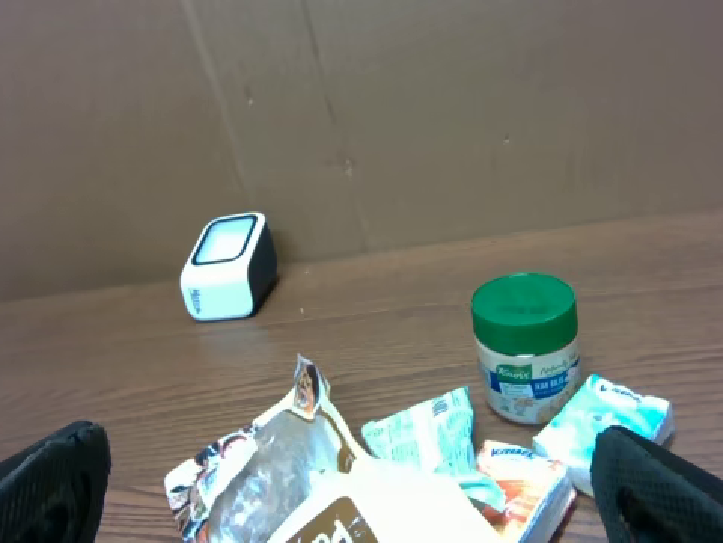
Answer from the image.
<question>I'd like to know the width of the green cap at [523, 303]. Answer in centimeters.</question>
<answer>Something like 6.2 centimeters.</answer>
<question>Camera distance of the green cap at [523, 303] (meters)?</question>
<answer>About 0.316 meters from the camera.</answer>
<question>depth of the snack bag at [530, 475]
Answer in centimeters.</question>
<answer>26.3 centimeters from the camera.</answer>
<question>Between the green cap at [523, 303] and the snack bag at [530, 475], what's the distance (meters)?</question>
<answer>It comes to 0.104 meters.</answer>
